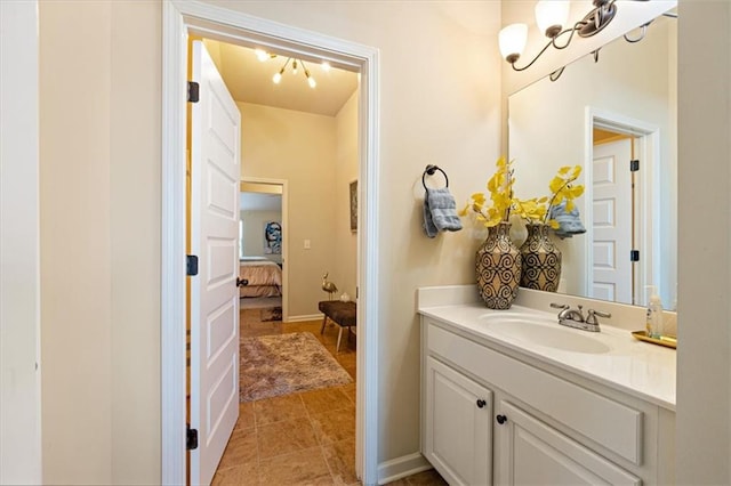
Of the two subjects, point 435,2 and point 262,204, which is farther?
point 262,204

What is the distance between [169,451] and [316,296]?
11.3 ft

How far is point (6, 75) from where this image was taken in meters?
0.33

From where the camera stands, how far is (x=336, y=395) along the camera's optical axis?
233cm

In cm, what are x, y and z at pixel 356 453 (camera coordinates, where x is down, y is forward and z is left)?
(109, 151, 4)

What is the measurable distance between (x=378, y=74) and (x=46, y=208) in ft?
4.48

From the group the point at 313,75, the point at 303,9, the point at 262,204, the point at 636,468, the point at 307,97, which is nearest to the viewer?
the point at 636,468

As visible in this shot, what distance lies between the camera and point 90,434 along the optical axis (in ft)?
3.19

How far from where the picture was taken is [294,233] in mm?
4430

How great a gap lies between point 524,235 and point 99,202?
1989 millimetres

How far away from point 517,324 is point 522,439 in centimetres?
54

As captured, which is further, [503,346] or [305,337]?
[305,337]

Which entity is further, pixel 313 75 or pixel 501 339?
pixel 313 75

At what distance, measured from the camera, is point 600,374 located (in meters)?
0.79

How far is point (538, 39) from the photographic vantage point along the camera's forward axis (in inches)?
63.0

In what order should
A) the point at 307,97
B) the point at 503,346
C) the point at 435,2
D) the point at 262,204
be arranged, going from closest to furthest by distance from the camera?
1. the point at 503,346
2. the point at 435,2
3. the point at 307,97
4. the point at 262,204

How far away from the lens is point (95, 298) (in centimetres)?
101

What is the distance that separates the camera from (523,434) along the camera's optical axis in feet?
3.32

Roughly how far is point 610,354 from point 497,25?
6.12 feet

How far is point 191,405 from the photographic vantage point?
1.28m

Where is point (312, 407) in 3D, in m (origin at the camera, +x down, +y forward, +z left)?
(1.20, 2.14, 0.39)

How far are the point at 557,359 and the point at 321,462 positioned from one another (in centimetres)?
138

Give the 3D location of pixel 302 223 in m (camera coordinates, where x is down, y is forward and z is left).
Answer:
(-0.31, 4.49, 0.97)
